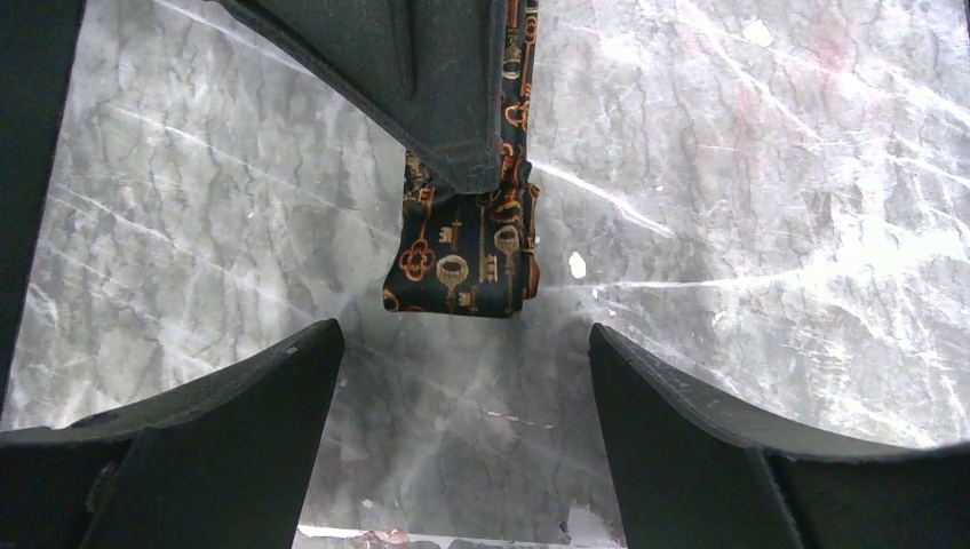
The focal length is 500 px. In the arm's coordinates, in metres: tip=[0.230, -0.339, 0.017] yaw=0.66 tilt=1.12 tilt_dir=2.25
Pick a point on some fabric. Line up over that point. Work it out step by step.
Fabric: pixel (462, 273)
Going straight down, the gripper lands at: (464, 337)
Gap right in the picture ≈ 0.001 m
Gap up in the picture ≈ 0.013 m
Picture right, in the arm's axes = (cos(yaw), sin(yaw)) = (cos(0.66), sin(0.66)) = (0.790, 0.613)
Picture up, in the arm's axes = (-sin(yaw), cos(yaw)) = (-0.613, 0.790)
Move = gap right × picture right + gap up × picture up = 0.001 × (0.790, 0.613) + 0.013 × (-0.613, 0.790) = (-0.007, 0.011) m
Target = tip + move = (0.230, -0.339) + (-0.007, 0.011) = (0.223, -0.328) m
Distance to move = √((-0.007)² + 0.011²) = 0.013 m
Lined up before the move (within 0.02 m)? 0.013 < 0.02, so yes
